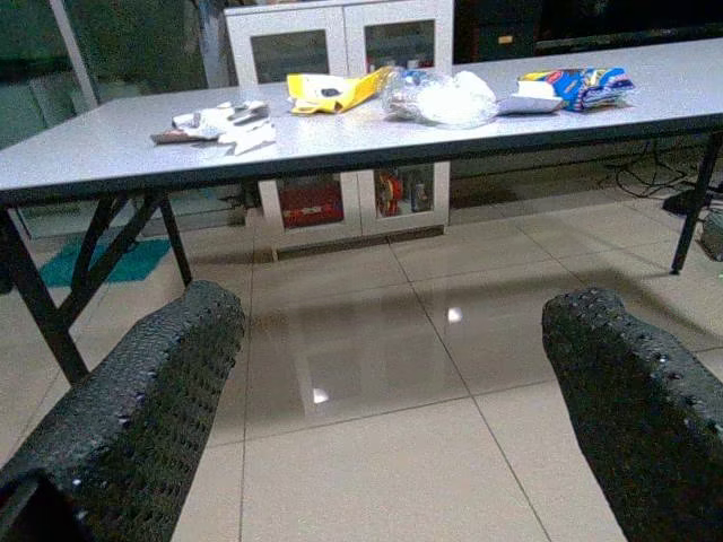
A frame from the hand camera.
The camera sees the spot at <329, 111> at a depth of 75.6 centimeters.
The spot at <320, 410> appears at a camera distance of 111.4 centimeters.
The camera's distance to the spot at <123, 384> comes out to 6.3 centimeters.
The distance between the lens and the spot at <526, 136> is 57.4 centimeters.
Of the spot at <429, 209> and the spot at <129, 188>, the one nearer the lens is the spot at <129, 188>.
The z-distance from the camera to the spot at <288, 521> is 88.4 centimeters.
